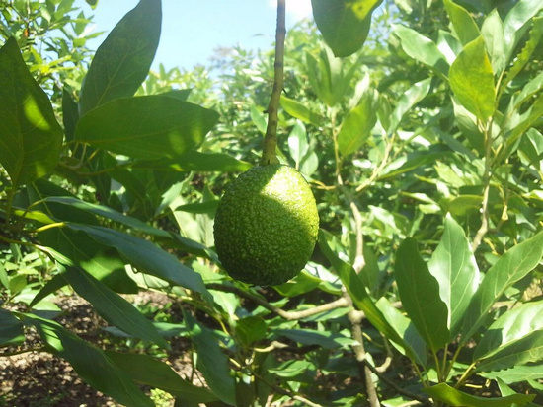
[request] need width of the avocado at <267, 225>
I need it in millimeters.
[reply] Something like 78 mm.
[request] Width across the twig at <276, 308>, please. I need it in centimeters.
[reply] Looks like 0.9 cm.
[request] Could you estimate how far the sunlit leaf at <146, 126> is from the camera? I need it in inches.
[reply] The sunlit leaf at <146, 126> sits about 27.1 in away.
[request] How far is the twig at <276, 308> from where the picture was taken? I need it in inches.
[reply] I'd say 37.1 in.
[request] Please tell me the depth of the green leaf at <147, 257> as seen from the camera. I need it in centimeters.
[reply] Its depth is about 69.4 cm.
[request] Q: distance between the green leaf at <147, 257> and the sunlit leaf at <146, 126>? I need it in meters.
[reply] About 0.105 m apart.
